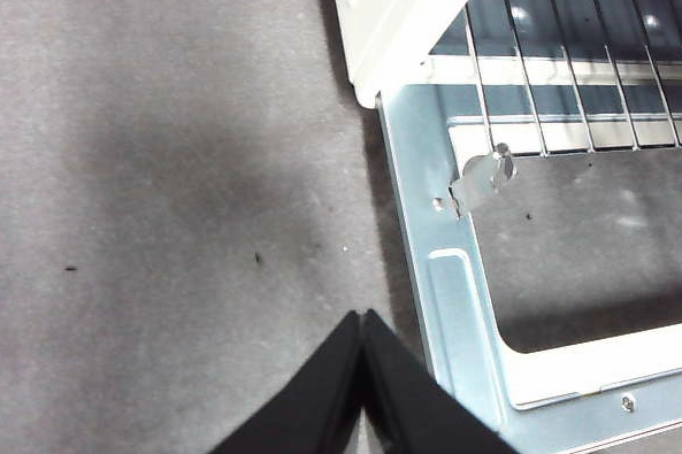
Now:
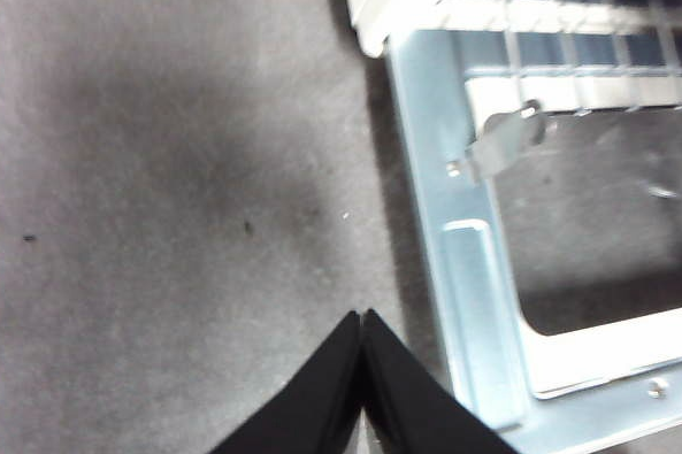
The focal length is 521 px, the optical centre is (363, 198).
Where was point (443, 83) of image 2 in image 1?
[428, 131]
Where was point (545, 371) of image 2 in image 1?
[523, 385]
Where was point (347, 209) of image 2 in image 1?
[346, 243]
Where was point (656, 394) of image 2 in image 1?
[628, 408]
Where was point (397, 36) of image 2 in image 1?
[387, 91]
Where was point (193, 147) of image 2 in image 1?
[212, 189]
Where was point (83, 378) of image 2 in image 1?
[114, 392]
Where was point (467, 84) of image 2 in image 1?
[449, 131]
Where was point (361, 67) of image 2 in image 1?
[359, 117]
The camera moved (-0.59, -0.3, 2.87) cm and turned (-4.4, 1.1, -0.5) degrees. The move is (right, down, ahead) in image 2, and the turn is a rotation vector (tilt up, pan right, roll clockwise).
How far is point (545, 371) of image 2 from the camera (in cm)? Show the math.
Match in image 1: (523, 385)
Lens distortion: small
Corrected for the turn = (523, 385) rotated by (4.4, -1.1, 0.5) degrees = (507, 341)
Parallax in x = 507 - 545 = -38 px
Pixels from centre = 507 - 363 = 144 px
Depth = (focal length * move right - pixels from centre * move ahead) / parallax = (521 * (-0.59) - 144 * 2.87) / (-38) = (-307.39 - 413.28) / (-38) = -720.67 / (-38) = 19.0 cm
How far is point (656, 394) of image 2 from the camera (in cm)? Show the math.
Match in image 1: (628, 408)
Lens distortion: small
Corrected for the turn = (628, 408) rotated by (4.4, -1.1, 0.5) degrees = (607, 363)
Parallax in x = 607 - 656 = -49 px
Pixels from centre = 607 - 363 = 244 px
Depth = (focal length * move right - pixels from centre * move ahead) / parallax = (521 * (-0.59) - 244 * 2.87) / (-49) = (-307.39 - 700.28) / (-49) = -1007.67 / (-49) = 20.6 cm
